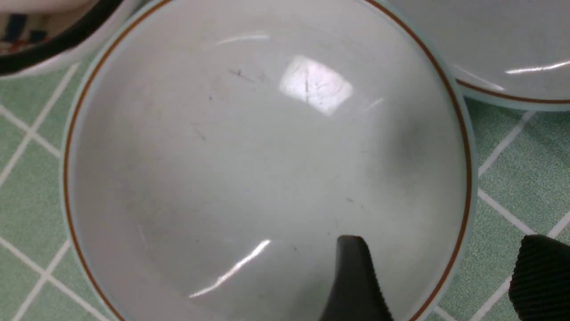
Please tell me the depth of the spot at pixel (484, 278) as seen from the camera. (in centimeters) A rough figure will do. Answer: 17cm or so.
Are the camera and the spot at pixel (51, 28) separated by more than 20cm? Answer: No.
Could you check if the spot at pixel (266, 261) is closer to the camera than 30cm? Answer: Yes.
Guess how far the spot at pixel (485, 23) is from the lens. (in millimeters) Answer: Depth: 145mm.
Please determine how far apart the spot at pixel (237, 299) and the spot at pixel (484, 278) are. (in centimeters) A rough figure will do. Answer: Somewhere around 10cm.
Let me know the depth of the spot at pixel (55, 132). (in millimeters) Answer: Approximately 174mm.
